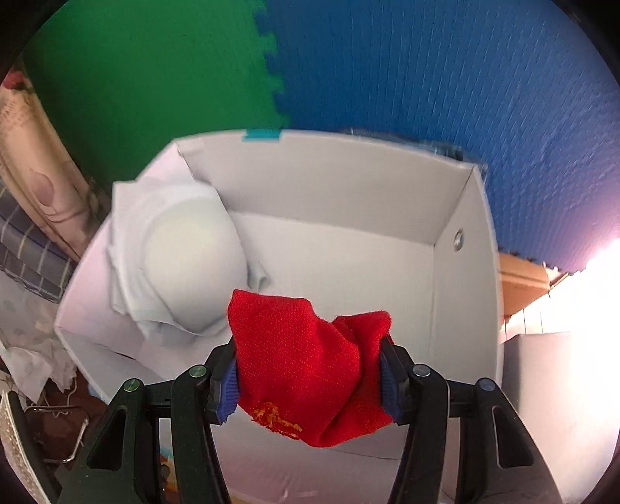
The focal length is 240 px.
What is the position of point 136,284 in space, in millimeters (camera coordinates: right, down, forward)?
(-142, 19, 162)

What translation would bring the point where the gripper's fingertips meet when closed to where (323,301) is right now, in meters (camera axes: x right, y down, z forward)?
(0.015, 0.001, 0.094)

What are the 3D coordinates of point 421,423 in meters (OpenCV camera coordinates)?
(0.032, 0.045, 0.049)

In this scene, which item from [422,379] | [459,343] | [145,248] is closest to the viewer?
[422,379]

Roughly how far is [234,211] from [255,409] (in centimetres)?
25.1

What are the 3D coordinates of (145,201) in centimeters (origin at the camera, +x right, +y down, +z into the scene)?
(-15.2, -5.7, 18.2)

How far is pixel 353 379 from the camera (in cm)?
8.4

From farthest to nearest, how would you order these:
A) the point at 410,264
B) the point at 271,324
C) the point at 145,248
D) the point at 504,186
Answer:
the point at 504,186 > the point at 410,264 > the point at 145,248 > the point at 271,324

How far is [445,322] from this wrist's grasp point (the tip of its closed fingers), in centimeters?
12.1

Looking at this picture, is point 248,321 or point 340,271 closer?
point 248,321

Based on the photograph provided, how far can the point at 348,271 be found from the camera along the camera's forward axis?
235 millimetres

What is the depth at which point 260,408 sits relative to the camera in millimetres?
86

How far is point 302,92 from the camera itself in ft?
1.149

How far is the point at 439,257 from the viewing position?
0.212m

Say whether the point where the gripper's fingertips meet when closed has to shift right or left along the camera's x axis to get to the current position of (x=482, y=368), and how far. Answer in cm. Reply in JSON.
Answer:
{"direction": "right", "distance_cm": 9.6}

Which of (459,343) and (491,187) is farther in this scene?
(491,187)

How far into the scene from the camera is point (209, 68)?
0.311 m

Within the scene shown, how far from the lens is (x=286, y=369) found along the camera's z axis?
0.275ft

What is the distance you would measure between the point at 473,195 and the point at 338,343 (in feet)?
0.504

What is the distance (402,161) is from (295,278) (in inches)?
5.89

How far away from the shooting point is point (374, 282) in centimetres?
22.7

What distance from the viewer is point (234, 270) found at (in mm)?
219

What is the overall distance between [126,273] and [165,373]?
0.349 feet

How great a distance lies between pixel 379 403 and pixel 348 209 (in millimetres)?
192

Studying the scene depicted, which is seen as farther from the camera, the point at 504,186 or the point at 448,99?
the point at 504,186

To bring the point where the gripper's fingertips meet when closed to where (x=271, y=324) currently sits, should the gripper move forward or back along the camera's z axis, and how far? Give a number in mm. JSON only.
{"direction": "back", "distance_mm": 36}

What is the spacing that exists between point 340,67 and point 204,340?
0.426 meters
